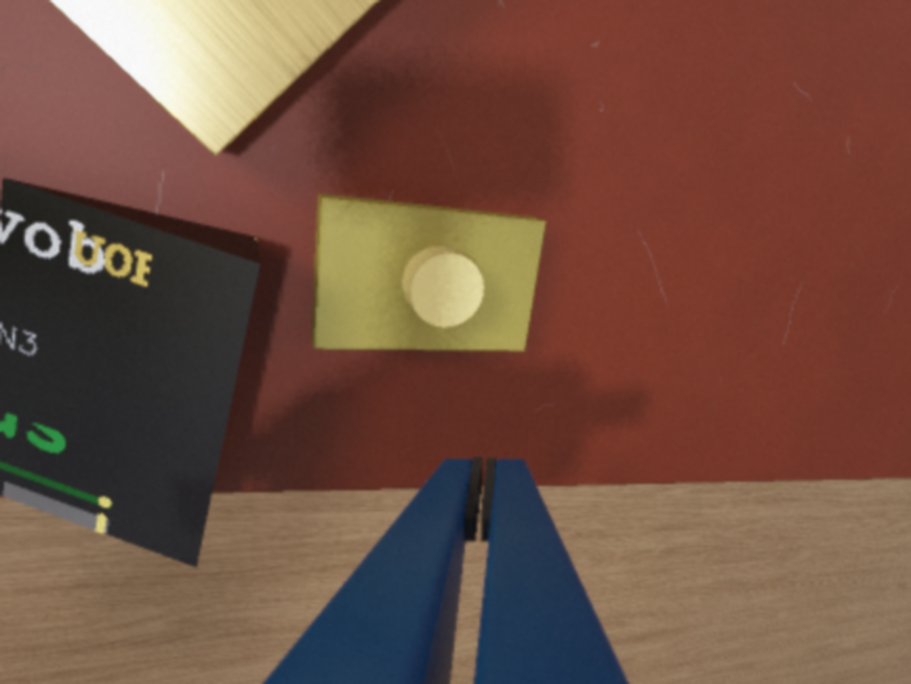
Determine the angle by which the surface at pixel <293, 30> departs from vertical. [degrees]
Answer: 90
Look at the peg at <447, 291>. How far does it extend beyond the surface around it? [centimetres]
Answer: 1
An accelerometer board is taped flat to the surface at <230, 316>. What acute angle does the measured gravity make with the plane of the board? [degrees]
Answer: 59
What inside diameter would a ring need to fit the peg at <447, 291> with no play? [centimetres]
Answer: 2
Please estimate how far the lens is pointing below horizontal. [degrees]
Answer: 64
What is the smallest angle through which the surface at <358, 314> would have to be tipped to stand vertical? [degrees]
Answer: 90
